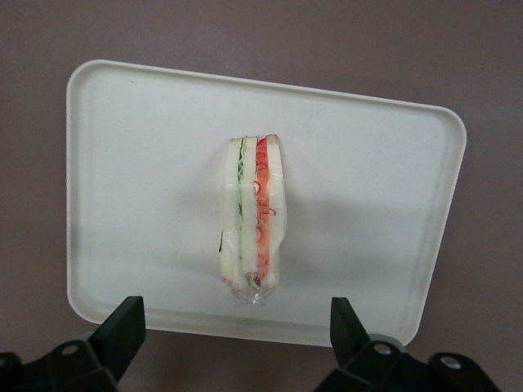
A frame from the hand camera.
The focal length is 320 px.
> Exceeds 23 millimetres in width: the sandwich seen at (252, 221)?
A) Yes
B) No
A)
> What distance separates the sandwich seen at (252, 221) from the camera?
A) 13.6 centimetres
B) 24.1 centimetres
B)
